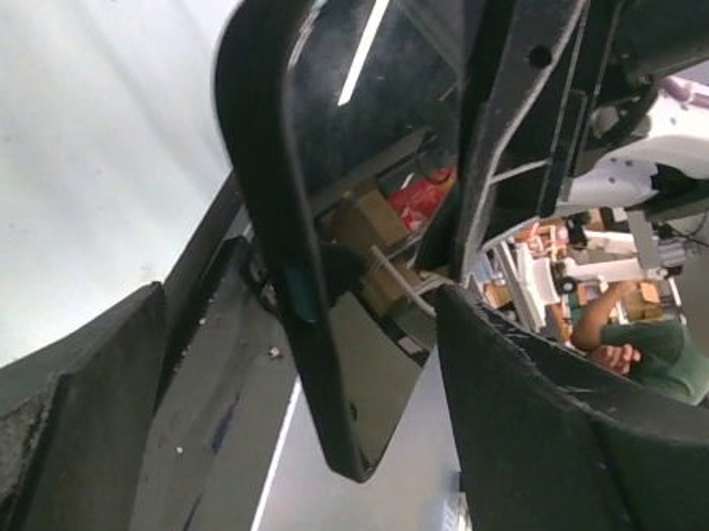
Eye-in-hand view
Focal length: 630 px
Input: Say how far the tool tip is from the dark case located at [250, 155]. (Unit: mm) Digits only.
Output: 64
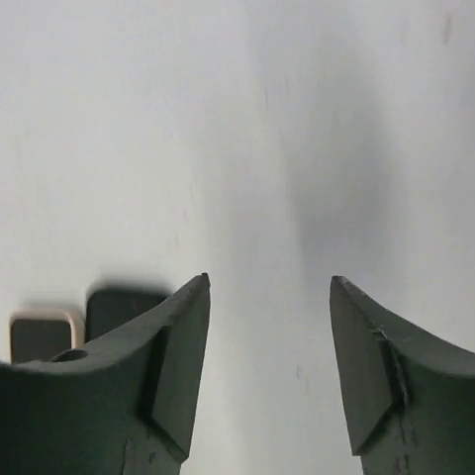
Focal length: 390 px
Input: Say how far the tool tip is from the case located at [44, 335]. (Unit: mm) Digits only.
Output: 245
